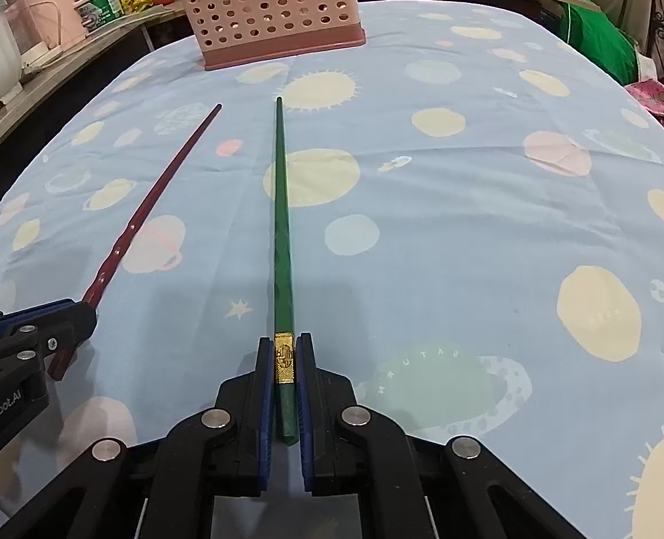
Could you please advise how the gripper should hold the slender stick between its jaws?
Gently but firmly, without bending it.
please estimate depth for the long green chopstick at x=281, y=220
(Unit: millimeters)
165 mm
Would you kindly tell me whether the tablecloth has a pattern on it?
Yes, it does.
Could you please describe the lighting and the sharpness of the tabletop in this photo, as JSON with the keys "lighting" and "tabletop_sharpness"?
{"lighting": "soft and fairly even", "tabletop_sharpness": "mostly clear"}
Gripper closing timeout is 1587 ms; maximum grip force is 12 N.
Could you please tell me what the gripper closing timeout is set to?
1587 ms
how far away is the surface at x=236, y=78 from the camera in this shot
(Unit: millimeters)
304 mm
